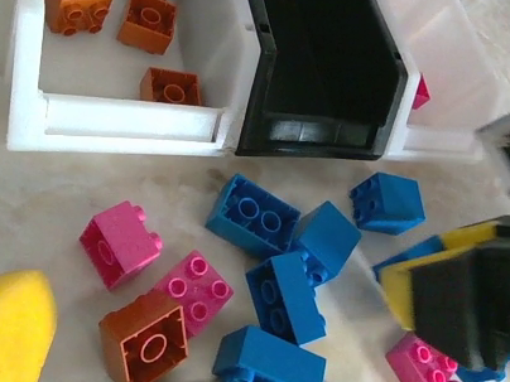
How should the jaws travel relative to themselves to get to the blue lego seen at <259, 361> (mm)? A rough figure will do. About 20 mm left, 137 mm down and 93 mm forward.
Left of the end effector or right of it, where's the blocky pink plastic lego seen at <116, 240>? Should be left.
What move in the plane at right angles to the fingers makes the tool tip face the glossy orange-brown lego seen at <144, 341> head-on (mm)? A rough figure will do. 69 mm left and 112 mm down.
How far should the end effector advance along its axis to be level with the blocky pink plastic lego seen at <116, 240> (mm)? A rough figure will do. About 114 mm along the axis.
What is the current distance between the fingertips and the blue brick seen at <284, 298> (mm)? A rough figure will do. Roughly 179 mm.
